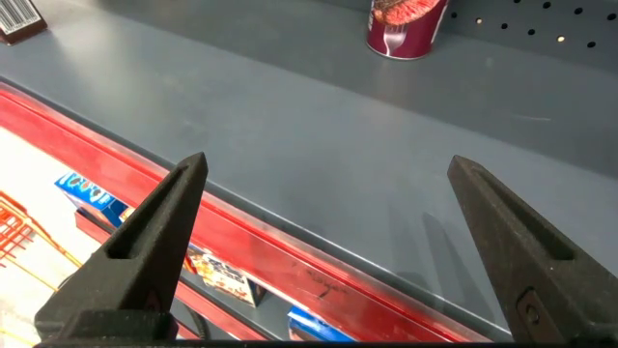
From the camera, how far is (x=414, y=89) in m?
0.290

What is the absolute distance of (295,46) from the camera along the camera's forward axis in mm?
339

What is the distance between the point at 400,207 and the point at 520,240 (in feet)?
0.426

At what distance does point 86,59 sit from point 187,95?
0.142m

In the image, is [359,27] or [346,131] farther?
[359,27]

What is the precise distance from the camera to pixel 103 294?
2.59 inches

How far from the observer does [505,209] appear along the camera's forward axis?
9.2 centimetres

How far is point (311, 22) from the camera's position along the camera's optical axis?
37.1 cm

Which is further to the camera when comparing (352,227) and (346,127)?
(346,127)

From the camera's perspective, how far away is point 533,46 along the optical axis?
350mm

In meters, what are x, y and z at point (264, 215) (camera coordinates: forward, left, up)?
(0.212, 0.029, -0.027)

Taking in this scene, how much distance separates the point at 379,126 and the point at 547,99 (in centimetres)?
16.4

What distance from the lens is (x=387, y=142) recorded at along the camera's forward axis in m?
0.248

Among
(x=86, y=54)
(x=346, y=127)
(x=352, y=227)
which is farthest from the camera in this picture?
(x=86, y=54)

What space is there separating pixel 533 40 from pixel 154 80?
0.410 meters

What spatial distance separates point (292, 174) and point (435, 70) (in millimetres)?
188

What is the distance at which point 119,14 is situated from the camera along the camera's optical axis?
399 mm

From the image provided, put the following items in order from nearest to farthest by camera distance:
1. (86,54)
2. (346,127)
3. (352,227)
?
(352,227)
(346,127)
(86,54)

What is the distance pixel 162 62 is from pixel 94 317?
32.5 centimetres

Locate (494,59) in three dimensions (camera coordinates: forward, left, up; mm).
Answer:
(321, -193, 119)

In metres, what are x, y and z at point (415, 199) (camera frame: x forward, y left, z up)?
(0.215, -0.074, -0.017)

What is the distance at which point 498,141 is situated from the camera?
0.249 m

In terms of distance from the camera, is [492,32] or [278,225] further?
[492,32]
